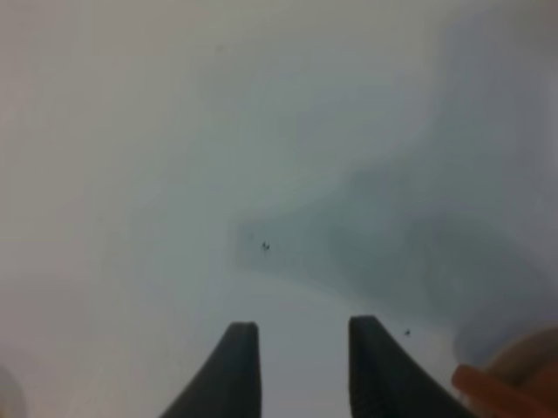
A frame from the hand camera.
The surface at 373,337 and the surface at 100,245: which one is nearer to the camera?
surface at 373,337
200 mm: is the surface at 147,80 farther than that from the camera?
Yes.
how far is the surface at 173,23 from the surface at 500,225 in real life
In millimetres, please. Roughly is fine. Digits only.
181
I want to know how far the surface at 500,225 is from the camera. In millimetres, please. Roughly is fine. Digits only.
247
At what distance from the camera does the surface at 159,280 appear? In millimetres, please. Roughly is fine. Digits only.
236
What's the distance from my viewpoint to the surface at 404,304? In millimetres, please. Roughly is fine. Digits only.
240
